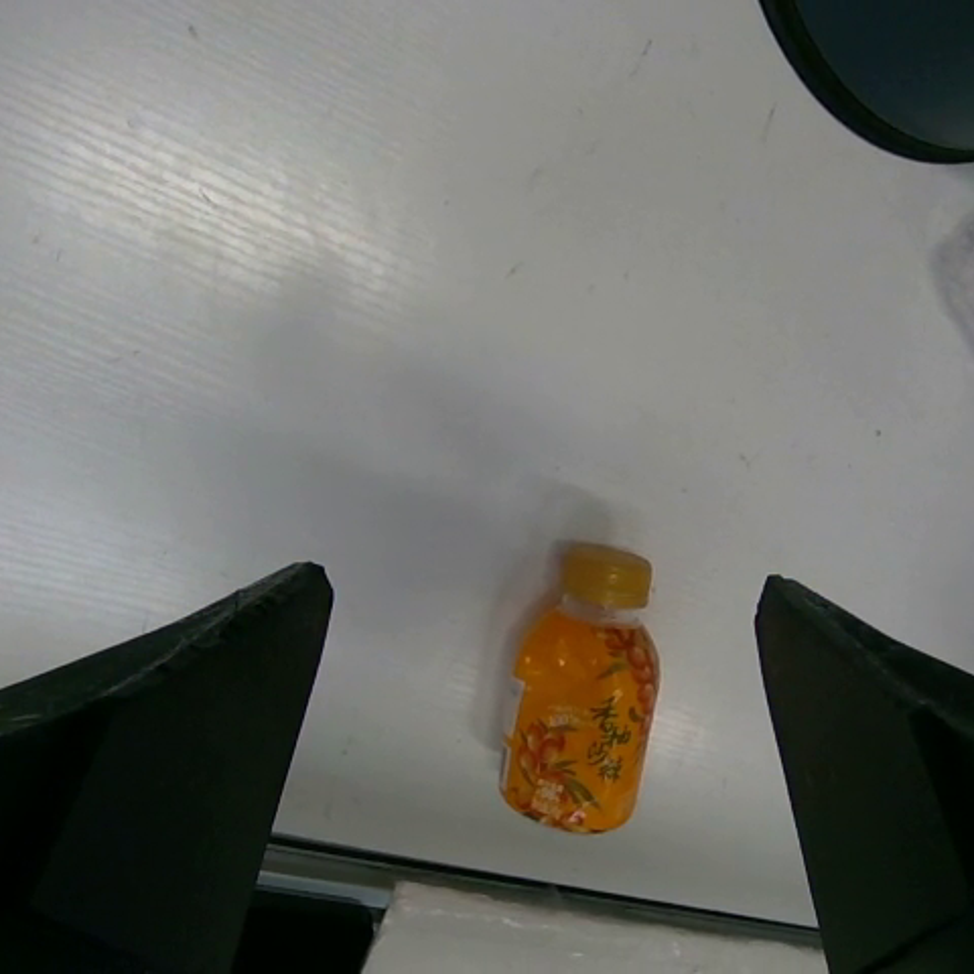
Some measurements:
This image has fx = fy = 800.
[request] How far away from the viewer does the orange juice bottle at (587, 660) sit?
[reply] approximately 0.330 m
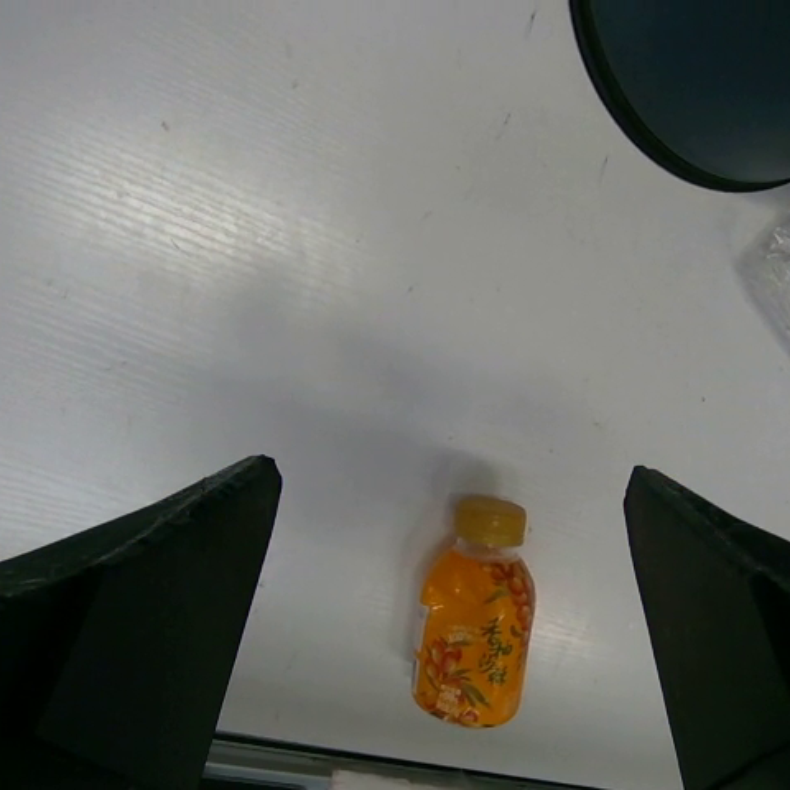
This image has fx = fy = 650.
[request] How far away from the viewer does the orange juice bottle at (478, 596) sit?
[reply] approximately 0.340 m
